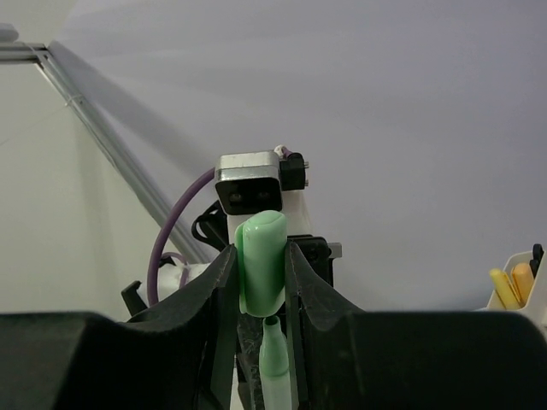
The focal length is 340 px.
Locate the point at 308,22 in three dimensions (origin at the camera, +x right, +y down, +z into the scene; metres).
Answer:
(0.050, -0.284, 0.515)

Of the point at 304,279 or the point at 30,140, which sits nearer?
the point at 304,279

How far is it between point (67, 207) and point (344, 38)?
0.742 meters

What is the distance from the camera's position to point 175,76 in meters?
0.627

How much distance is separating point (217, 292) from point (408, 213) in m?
0.557

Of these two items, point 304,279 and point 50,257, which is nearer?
point 304,279

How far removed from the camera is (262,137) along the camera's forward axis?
24.72 inches

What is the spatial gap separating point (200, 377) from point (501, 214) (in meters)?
0.598

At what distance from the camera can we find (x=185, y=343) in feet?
0.198

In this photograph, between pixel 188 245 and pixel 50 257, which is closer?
pixel 188 245

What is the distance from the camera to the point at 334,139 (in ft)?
1.915

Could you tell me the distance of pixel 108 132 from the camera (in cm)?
69.5

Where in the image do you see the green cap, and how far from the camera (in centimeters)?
(261, 256), 13.2 centimeters

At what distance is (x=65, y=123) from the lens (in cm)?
68.9

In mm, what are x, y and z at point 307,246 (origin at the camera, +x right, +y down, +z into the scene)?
(20, 24, 214)

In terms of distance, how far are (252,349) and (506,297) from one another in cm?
34.6

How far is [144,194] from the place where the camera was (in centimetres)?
73.6

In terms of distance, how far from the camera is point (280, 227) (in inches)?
5.30
